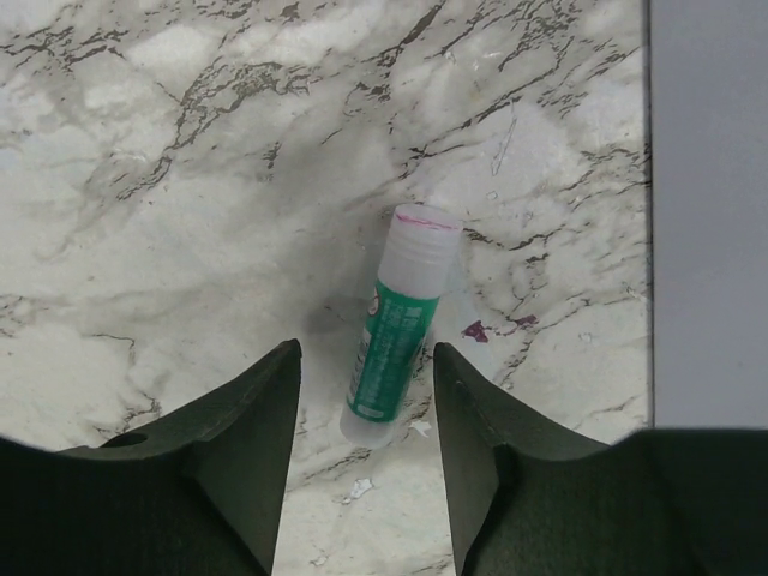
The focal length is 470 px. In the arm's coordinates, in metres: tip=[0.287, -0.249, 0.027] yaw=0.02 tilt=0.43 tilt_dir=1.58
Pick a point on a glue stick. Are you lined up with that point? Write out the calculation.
Glue stick: pixel (423, 240)
Spot straight below the gripper: (366, 353)
Gap right in the picture ≈ 0.016 m
Gap up in the picture ≈ 0.038 m
Picture right, in the arm's axes = (cos(yaw), sin(yaw)) = (cos(0.02), sin(0.02)) = (1.000, 0.020)
Picture up, in the arm's axes = (-sin(yaw), cos(yaw)) = (-0.020, 1.000)
Move = gap right × picture right + gap up × picture up = 0.016 × (1.000, 0.020) + 0.038 × (-0.020, 1.000) = (0.015, 0.038) m
Target = tip + move = (0.287, -0.249) + (0.015, 0.038) = (0.302, -0.211) m
Length of the move = √(0.015² + 0.038²) = 0.041 m
Lined up (within 0.02 m)? 0.041 ≥ 0.02, so no
